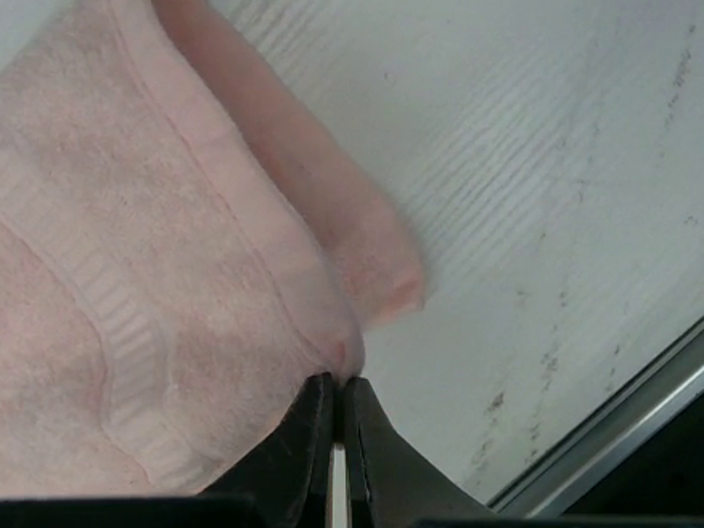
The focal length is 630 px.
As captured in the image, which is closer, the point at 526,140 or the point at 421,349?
the point at 526,140

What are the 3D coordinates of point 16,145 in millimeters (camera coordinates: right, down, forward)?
(-114, -40, 216)

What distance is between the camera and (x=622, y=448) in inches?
9.69

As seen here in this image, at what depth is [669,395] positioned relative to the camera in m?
0.240

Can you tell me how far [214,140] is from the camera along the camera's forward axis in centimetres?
20.5

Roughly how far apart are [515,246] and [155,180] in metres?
0.126

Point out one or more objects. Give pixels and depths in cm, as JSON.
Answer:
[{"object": "pink towel", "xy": [60, 292], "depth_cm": 22.0}]

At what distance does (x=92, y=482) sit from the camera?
0.225 metres

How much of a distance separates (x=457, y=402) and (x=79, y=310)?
14.4 cm

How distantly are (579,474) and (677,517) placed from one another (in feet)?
0.788

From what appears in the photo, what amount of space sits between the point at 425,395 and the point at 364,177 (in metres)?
0.088

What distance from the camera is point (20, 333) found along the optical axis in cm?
22.3

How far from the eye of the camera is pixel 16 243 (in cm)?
22.1

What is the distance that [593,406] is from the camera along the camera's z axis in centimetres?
24.4

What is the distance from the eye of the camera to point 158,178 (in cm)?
21.0

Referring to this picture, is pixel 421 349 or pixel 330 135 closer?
pixel 330 135

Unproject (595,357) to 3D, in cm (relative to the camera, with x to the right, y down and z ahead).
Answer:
(9.3, 3.6, 23.9)

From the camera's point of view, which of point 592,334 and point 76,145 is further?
point 592,334
